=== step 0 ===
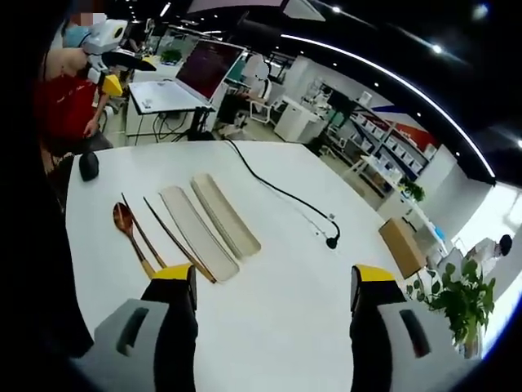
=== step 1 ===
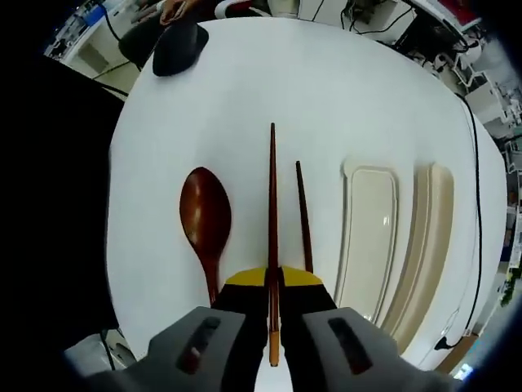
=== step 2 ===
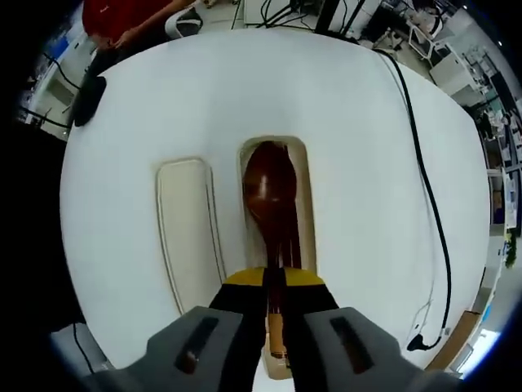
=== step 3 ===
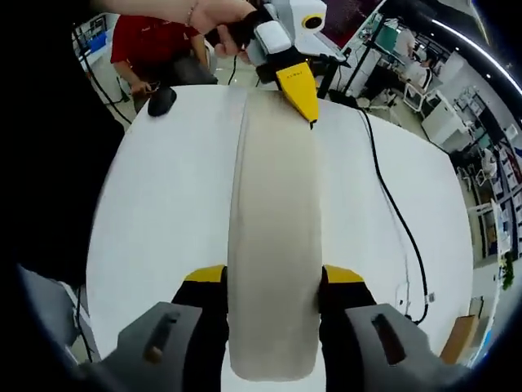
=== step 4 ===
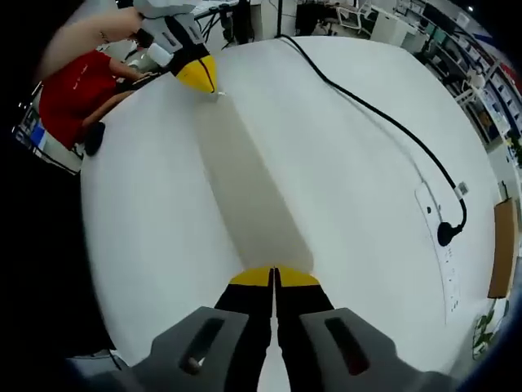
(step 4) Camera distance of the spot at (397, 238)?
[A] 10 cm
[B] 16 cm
B
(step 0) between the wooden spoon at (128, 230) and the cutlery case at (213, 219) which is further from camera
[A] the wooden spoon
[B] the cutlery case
B
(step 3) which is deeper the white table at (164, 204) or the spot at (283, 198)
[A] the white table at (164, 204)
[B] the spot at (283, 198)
A
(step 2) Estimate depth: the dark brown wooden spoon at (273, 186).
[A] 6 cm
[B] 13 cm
B
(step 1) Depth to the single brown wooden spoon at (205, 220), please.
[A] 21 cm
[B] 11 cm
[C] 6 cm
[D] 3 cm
B
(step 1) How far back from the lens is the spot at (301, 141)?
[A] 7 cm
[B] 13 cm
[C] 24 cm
B
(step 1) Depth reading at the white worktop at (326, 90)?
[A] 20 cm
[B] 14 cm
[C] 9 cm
B
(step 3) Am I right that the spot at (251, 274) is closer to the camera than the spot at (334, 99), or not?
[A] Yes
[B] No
A
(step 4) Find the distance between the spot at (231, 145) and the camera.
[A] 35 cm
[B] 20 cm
B
